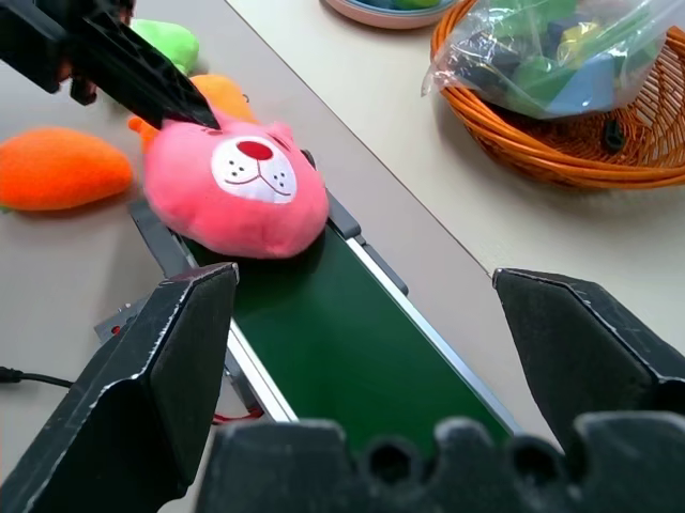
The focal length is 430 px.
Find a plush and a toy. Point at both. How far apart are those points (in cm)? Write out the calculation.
Plush: at (233, 187), depth ≈ 19.8 cm
Toy: at (56, 168), depth ≈ 29.1 cm
Offset in the image plane ≈ 14.8 cm
Depth offset = 29.1 - 19.8 = 9.3 cm
Total distance = √(offset in the image plane² + depth offset²) = √(14.8² + 9.3²) = 17.5 cm
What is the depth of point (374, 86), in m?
0.451
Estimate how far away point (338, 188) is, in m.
0.366
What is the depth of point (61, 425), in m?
0.053
